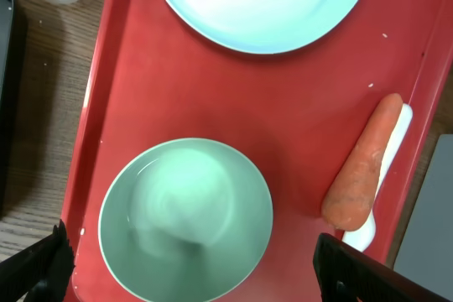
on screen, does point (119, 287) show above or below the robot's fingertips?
below
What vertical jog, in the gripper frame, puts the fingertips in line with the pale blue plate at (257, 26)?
67 mm up
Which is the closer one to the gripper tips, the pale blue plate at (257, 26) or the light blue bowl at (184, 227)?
light blue bowl
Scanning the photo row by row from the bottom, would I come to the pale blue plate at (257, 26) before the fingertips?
no
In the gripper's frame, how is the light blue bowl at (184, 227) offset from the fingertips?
6 mm left / 87 mm down / 108 mm forward
